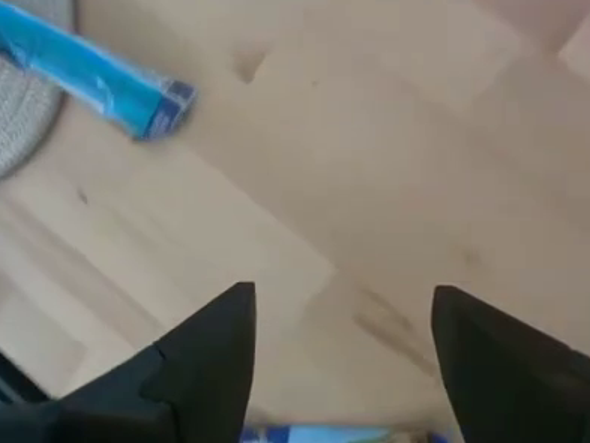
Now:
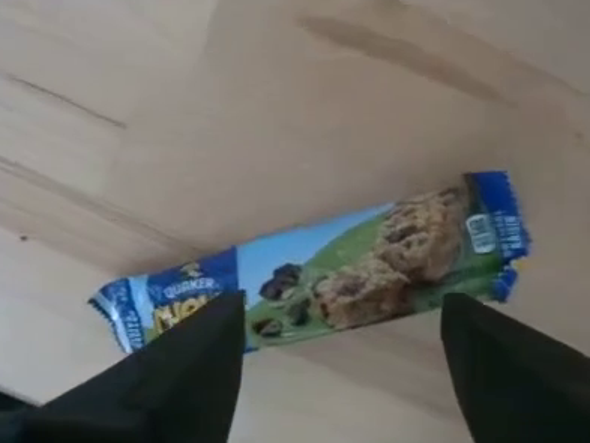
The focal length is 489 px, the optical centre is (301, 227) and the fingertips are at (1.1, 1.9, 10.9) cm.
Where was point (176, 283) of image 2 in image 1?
[250, 440]
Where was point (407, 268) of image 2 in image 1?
out of view
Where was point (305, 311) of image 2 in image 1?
out of view
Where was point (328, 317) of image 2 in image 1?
out of view
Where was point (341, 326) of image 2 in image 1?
out of view
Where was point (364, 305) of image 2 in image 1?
out of view
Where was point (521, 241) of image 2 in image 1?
out of view
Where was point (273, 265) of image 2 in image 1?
out of view
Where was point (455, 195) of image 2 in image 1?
out of view
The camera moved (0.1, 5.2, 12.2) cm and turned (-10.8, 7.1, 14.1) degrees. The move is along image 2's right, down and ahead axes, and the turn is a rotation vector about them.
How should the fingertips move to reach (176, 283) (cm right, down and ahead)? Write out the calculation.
Same point in image 1: (250, 440)
Lens distortion: small
Corrected for the turn = (250, 440) rotated by (10.8, -7.1, -14.1) degrees = (234, 353)
Shift in y = 353 - 283 = 70 px
Pixels from centre = 353 - 227 = 126 px
Depth = (focal length * move down - pixels from centre * move ahead) / shift = (489 * 5.2 - 126 * 12.2) / 70 = (2542.8 - 1537.2) / 70 = 1005.6 / 70 = 14.4 cm
Right of the camera = (x - centre x) * depth / focal length = (176 - 301) * 14.4 / 489 = -3.7 cm
Down from the camera = (y - centre y) * depth / focal length = (283 - 227) * 14.4 / 489 = 1.6 cm
Offset = (right, down, depth) - fingertips = (-3.7, 1.6, 14.4) - (1.1, 1.9, 10.9) = (-4.8, -0.3, 3.5) cm
Between the fingers? no
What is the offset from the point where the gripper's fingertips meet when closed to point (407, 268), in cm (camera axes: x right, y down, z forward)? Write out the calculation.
Same point in image 1: out of view, so can't triangulate
Estimated depth ~ 12.1 cm
Right of the camera = (x - centre x) * depth / focal length = (407 - 301) * 12.1 / 489 = 2.6 cm
Down from the camera = (y - centre y) * depth / focal length = (268 - 227) * 12.1 / 489 = 1.0 cm
Offset = (right, down, depth) - fingertips = (2.6, 1.0, 12.1) - (1.1, 1.9, 10.9) = (1.5, -0.9, 1.2) cm
Between the fingers? maybe
